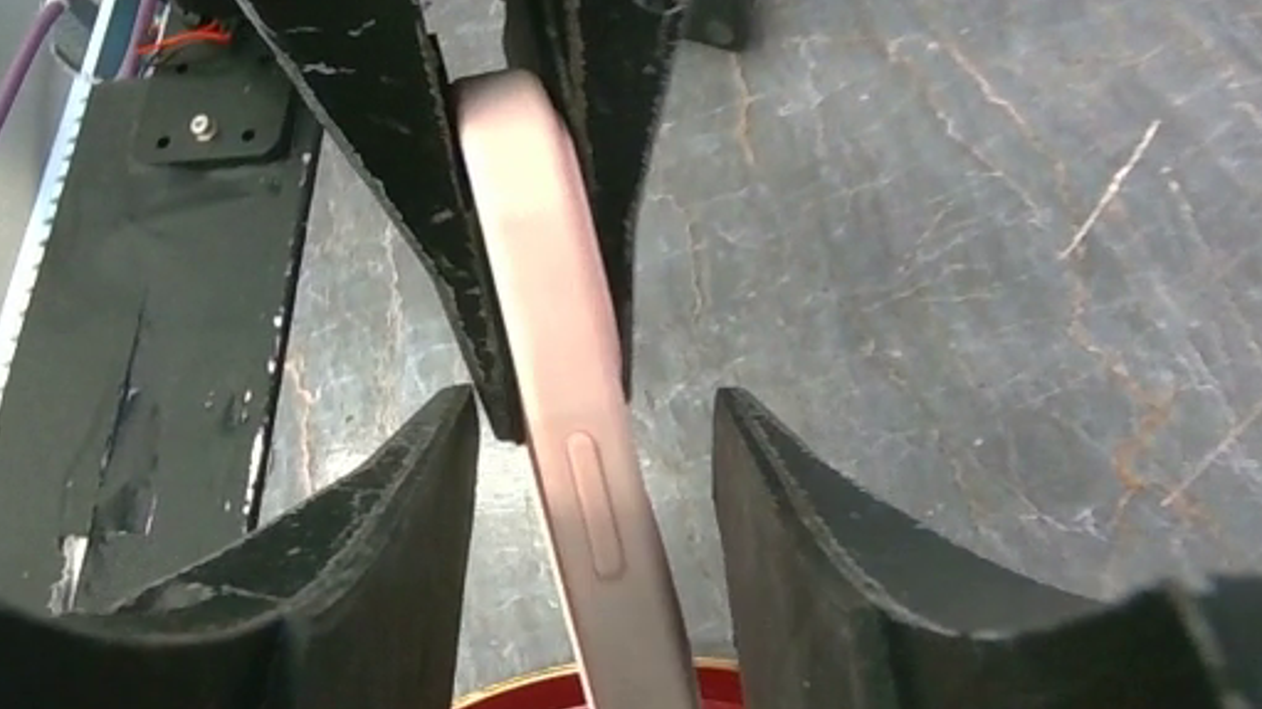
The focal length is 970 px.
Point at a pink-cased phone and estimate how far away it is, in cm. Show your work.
Location: (616, 579)
Endpoints: (539, 491), (638, 468)
Size in the image = √((638 - 539)² + (491 - 468)²) = 102 px
Real size ≈ 1.2 cm
Depth = focal length · real size / size in the image = 970 · 1.2 / 102 = 11.4 cm
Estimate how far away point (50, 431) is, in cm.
37.3
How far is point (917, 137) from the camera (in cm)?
36.9
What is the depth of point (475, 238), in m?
0.128
